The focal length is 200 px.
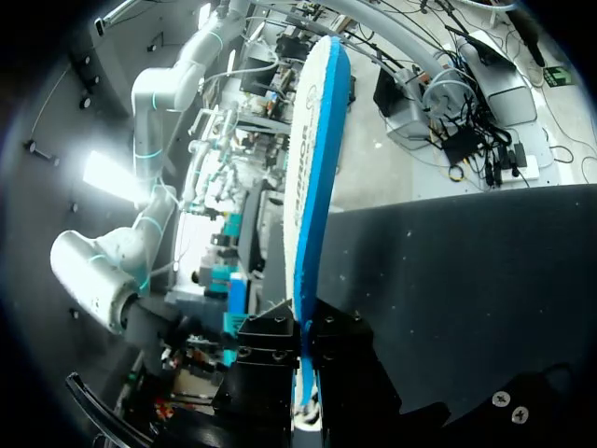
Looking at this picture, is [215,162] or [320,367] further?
[215,162]

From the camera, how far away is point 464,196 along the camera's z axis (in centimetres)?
14.6

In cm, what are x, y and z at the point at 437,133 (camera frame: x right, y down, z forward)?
(62.1, -44.7, 68.4)

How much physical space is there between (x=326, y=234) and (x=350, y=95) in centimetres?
200.0

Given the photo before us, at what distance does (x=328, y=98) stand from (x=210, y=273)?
2.143 metres

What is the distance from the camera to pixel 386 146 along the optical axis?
121.9 cm

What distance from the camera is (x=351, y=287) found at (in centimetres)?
28.8

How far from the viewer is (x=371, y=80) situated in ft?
4.797

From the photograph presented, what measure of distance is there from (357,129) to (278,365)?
190.5 centimetres

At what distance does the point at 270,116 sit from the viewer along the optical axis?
6.641 ft

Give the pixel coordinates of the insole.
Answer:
(312, 168)

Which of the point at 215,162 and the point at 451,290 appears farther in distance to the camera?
the point at 215,162

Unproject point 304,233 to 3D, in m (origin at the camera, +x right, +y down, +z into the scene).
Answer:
(0.000, 0.002, 0.077)

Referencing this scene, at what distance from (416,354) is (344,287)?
0.163 meters

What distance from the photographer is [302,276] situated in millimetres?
82

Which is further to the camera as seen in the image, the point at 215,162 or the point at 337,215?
the point at 215,162

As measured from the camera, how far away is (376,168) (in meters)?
1.297

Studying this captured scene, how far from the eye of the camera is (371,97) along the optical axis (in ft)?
4.767
